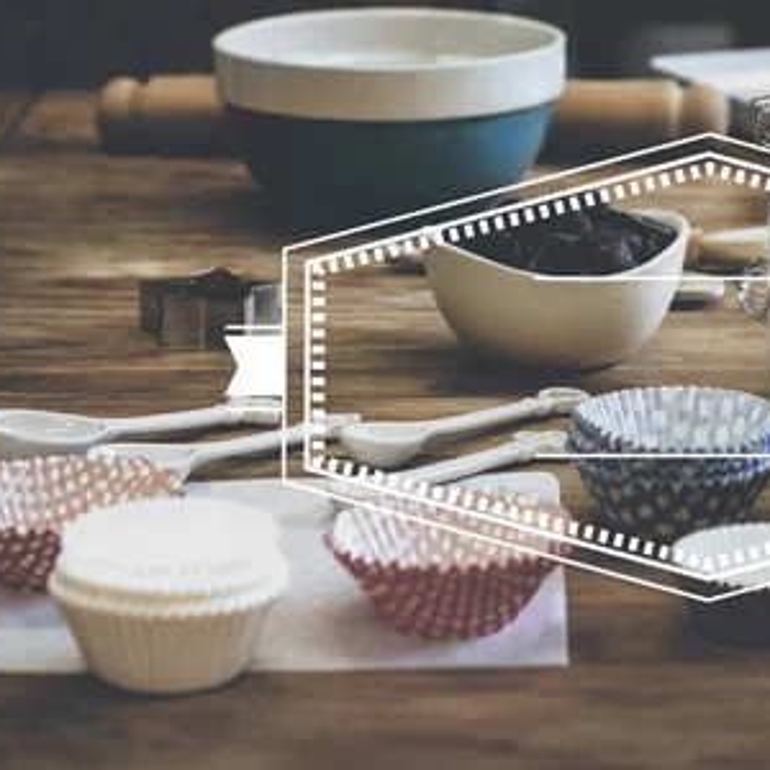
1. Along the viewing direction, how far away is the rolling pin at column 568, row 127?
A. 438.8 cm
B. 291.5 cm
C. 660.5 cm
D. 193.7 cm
D
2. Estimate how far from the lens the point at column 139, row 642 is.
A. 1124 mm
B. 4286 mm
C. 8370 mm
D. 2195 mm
A
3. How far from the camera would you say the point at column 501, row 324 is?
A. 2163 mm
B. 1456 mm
B
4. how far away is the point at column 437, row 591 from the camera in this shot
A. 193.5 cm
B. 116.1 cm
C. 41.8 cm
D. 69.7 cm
B
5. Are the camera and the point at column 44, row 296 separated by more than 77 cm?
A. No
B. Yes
B
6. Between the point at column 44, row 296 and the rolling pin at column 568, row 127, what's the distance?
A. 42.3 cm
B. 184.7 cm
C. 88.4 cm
A
